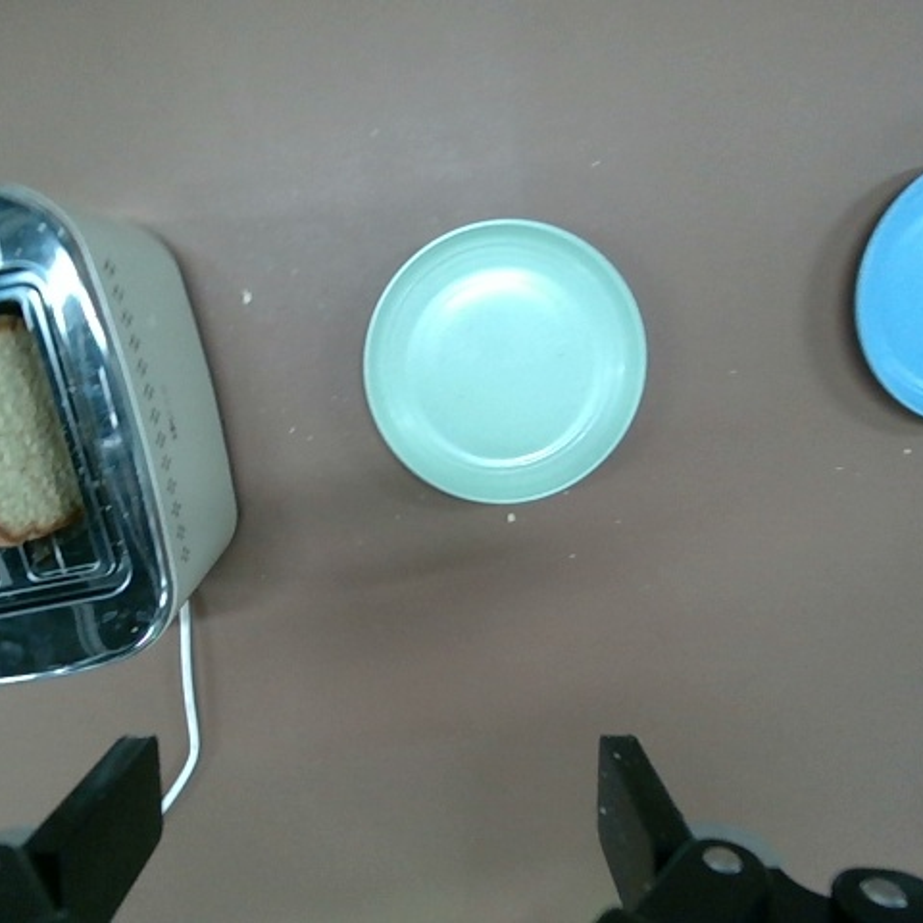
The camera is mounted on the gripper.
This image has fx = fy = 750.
**If I tell the robot to shift its gripper leftward in the camera frame, will that help it reach the toaster?
Options: yes | no**
yes

**To extend this photo's scene beyond the toaster, continuing away from the gripper, should I add canvas on the right or left edge?
Options: left | right**
left

